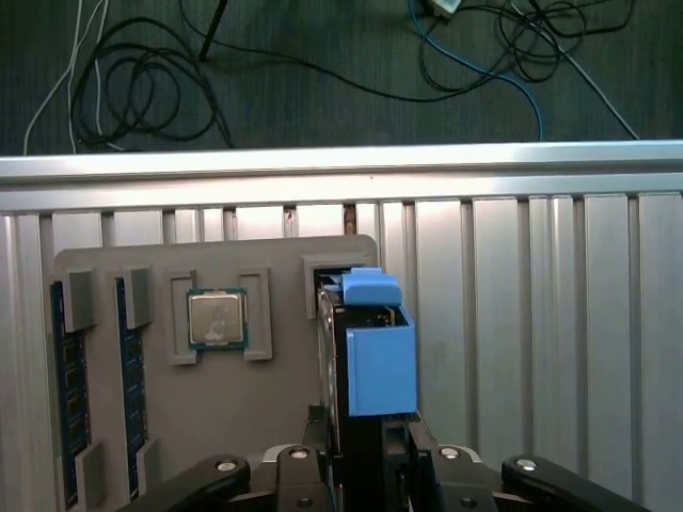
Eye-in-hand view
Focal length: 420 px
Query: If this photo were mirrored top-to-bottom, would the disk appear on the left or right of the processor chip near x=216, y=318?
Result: Right.
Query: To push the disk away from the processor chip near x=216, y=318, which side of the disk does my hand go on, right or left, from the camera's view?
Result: Left.
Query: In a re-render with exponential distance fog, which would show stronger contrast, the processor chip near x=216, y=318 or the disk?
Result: The disk.
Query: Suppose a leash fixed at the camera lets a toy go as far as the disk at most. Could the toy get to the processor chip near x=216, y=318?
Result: No.
